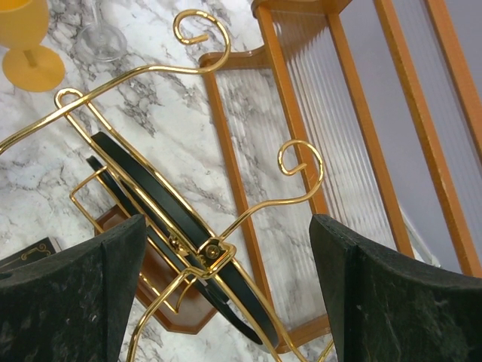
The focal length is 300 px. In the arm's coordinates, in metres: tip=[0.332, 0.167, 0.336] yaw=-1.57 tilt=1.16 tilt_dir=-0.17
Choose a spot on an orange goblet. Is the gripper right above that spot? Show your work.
Orange goblet: pixel (34, 68)
Where the gripper would land: (210, 225)
Error right in the picture: about -0.182 m
Error up in the picture: about 0.245 m
Picture right, in the arm's axes = (cos(yaw), sin(yaw)) = (cos(-1.57), sin(-1.57)) = (0.001, -1.000)
Picture up, in the arm's axes = (-sin(yaw), cos(yaw)) = (1.000, 0.001)
Move = error right * picture right + error up * picture up = -0.182 * (0.001, -1.000) + 0.245 * (1.000, 0.001) = (0.245, 0.182) m
Target = tip + move = (0.332, 0.167) + (0.245, 0.182) = (0.577, 0.349) m
Length of the move = sqrt(0.245^2 + 0.182^2) = 0.305 m
Lined up (within 0.02 m)? 0.305 >= 0.02, so no
